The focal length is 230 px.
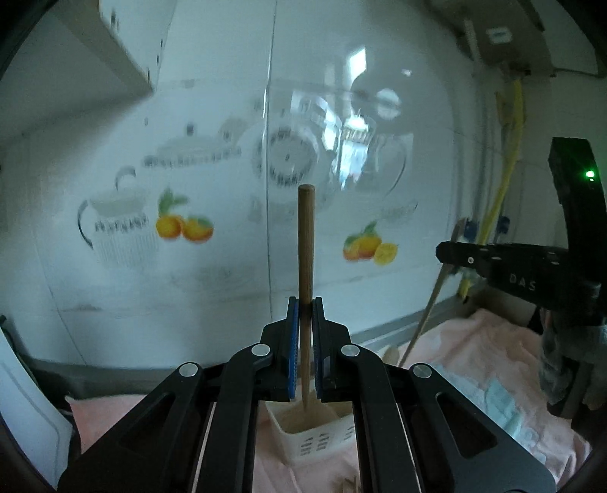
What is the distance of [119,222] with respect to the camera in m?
0.194

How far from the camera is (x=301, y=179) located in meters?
0.258

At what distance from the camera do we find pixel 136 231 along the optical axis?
0.205 metres

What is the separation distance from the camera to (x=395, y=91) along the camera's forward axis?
262mm

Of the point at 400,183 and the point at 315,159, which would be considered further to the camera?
the point at 400,183

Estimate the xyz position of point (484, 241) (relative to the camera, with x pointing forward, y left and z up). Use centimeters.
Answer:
(40.9, -39.8, 0.9)

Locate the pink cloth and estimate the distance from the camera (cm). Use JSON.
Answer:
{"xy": [493, 341], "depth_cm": 40.9}

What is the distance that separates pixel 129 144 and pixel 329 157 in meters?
0.227

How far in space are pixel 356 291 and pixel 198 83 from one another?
1.114ft

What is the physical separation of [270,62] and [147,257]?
25.8cm

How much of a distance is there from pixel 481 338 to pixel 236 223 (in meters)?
0.607

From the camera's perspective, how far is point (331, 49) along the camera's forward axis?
214 mm

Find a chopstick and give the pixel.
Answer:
[305,243]

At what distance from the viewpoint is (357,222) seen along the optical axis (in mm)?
303

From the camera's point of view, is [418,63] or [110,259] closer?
[110,259]

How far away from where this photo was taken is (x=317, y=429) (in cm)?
18.5

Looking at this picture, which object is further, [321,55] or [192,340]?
[192,340]

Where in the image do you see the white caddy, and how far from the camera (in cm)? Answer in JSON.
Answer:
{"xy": [304, 436], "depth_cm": 18.3}

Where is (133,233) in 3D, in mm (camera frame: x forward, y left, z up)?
(204, 188, 13)

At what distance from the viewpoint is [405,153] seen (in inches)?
11.72
